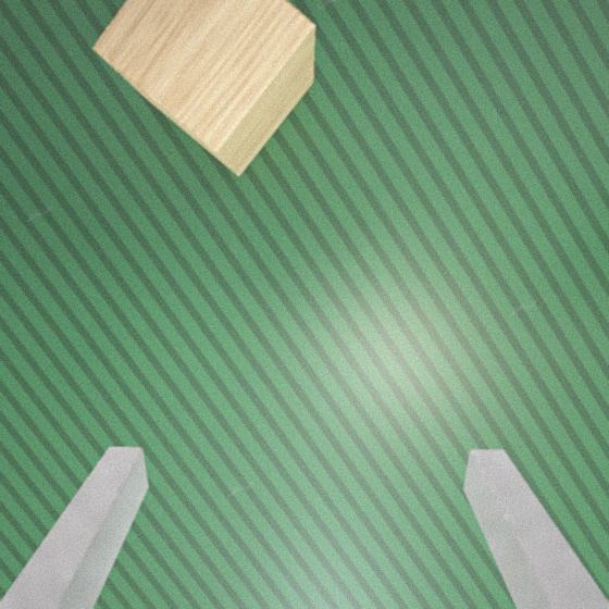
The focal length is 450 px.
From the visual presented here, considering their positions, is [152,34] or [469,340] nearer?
[152,34]

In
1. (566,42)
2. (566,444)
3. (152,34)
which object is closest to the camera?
(152,34)

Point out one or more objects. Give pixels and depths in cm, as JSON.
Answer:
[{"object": "block", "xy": [215, 66], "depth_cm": 16.3}]

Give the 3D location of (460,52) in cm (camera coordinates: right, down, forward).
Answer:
(7.6, -12.3, 21.7)

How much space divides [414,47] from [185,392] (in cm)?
21.0

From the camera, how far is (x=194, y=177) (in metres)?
0.225

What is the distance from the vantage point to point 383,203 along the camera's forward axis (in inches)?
8.91

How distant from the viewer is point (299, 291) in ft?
0.761

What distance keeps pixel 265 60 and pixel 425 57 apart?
0.317 feet

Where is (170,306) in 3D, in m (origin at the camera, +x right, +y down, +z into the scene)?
(-0.070, 0.001, 0.233)

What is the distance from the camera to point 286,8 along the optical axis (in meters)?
0.161

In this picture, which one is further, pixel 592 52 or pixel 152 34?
pixel 592 52

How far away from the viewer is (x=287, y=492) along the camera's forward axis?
9.68 inches

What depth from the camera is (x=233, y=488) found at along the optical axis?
246 mm

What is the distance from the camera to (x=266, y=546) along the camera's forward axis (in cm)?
25.0

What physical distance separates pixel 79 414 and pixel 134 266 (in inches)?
3.41

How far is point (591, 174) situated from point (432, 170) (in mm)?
80

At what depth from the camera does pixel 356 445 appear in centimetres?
24.2
